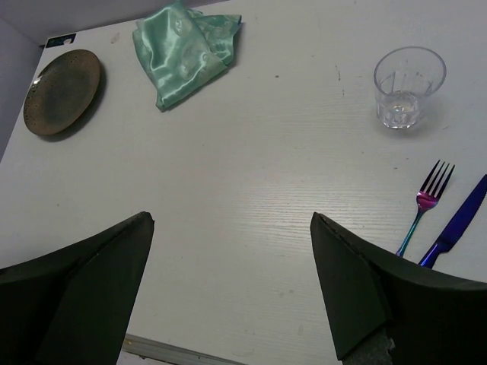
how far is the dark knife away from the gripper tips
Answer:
375 mm
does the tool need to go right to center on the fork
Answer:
yes
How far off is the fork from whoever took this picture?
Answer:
404 mm
